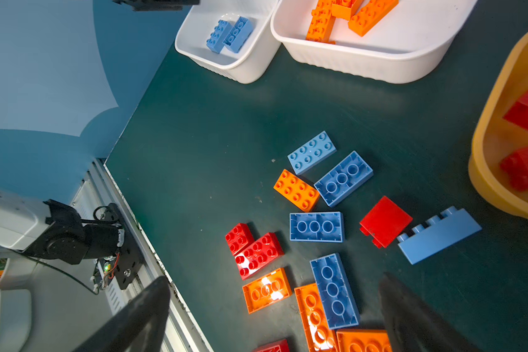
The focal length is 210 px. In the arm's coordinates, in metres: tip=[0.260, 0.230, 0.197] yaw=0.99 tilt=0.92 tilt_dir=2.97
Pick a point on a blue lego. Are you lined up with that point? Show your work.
Blue lego: at (439, 237)
Spot straight below the gripper: (337, 273)
Offset right in the image: about 0.098 m
Offset up in the image: about 0.032 m
Image right, in the arm's axes = (cos(yaw), sin(yaw)) = (cos(0.99), sin(0.99)) = (0.549, 0.836)
Image up, in the arm's axes = (-sin(yaw), cos(yaw)) = (-0.836, 0.549)
Move = offset right * image right + offset up * image up = 0.098 * (0.549, 0.836) + 0.032 * (-0.836, 0.549) = (0.027, 0.099) m
Target = tip + move = (0.260, 0.230) + (0.027, 0.099) = (0.287, 0.329) m
Distance to move = sqrt(0.027^2 + 0.099^2) = 0.103 m
Lined up (within 0.02 m)? 0.103 >= 0.02, so no
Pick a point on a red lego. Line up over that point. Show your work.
Red lego: at (385, 220)
Spot straight below the gripper: (337, 273)
Offset right in the image: about 0.056 m
Offset up in the image: about 0.049 m
Image right, in the arm's axes = (cos(yaw), sin(yaw)) = (cos(0.99), sin(0.99)) = (0.549, 0.836)
Image up, in the arm's axes = (-sin(yaw), cos(yaw)) = (-0.836, 0.549)
Move = offset right * image right + offset up * image up = 0.056 * (0.549, 0.836) + 0.049 * (-0.836, 0.549) = (-0.010, 0.074) m
Target = tip + move = (0.260, 0.230) + (-0.010, 0.074) = (0.250, 0.304) m
Distance to move = sqrt((-0.010)^2 + 0.074^2) = 0.075 m
Lined up to begin with (within 0.02 m)? 0.075 >= 0.02, so no
